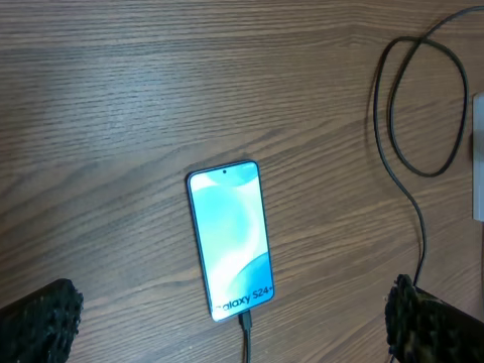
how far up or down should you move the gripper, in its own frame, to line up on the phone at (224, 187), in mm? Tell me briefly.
The gripper should go 72 millimeters down.
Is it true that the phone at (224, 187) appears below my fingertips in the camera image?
No.
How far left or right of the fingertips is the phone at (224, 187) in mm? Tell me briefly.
13 millimeters left.
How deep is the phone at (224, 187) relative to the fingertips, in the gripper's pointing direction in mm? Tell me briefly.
Approx. 212 millimeters.
